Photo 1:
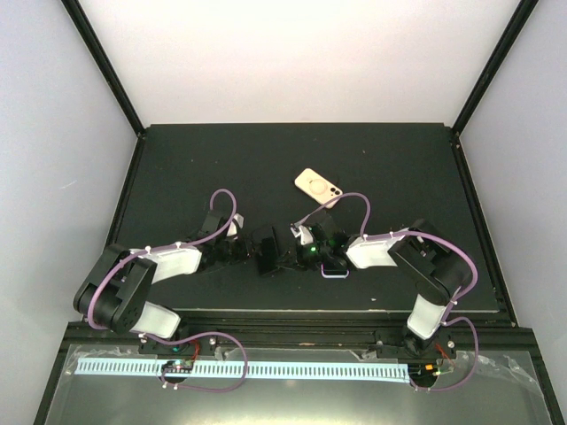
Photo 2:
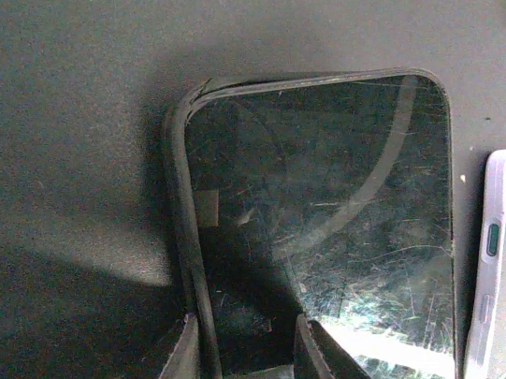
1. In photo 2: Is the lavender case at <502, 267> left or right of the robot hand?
right
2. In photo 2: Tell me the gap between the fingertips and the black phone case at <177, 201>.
4.0 cm
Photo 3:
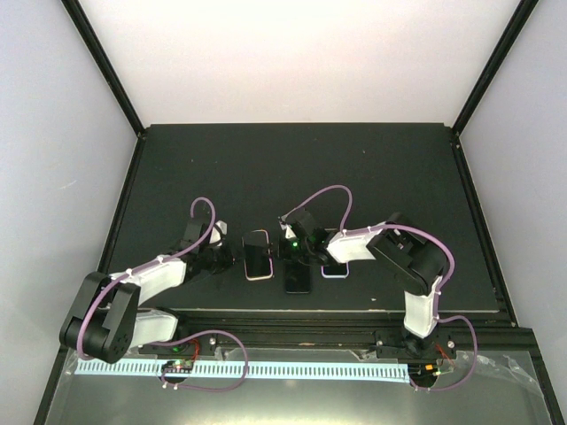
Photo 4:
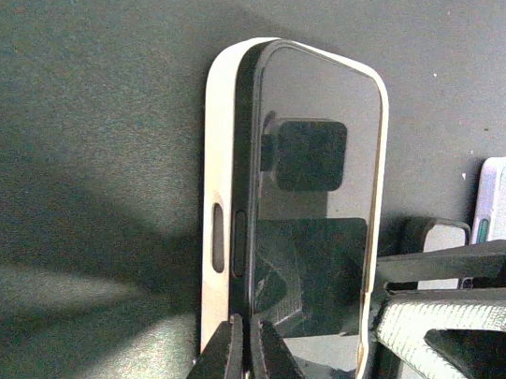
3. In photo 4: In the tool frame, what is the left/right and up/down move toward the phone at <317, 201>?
right: 2.1 cm; up: 2.7 cm
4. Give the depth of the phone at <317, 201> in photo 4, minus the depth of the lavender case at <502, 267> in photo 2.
-10.8 cm
